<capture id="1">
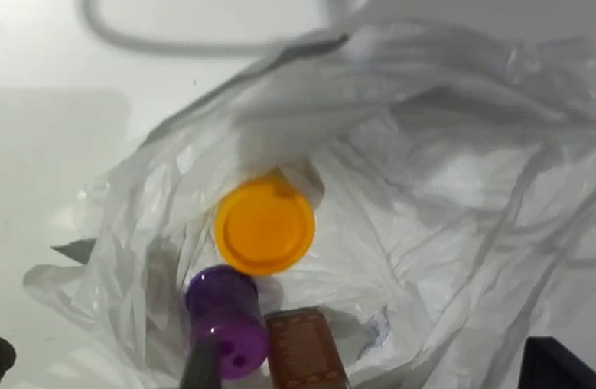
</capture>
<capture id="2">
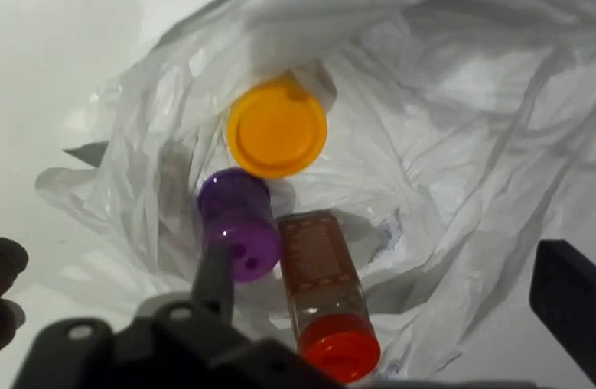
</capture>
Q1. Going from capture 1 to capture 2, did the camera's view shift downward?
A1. Yes

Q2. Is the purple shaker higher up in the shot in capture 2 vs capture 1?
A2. Yes

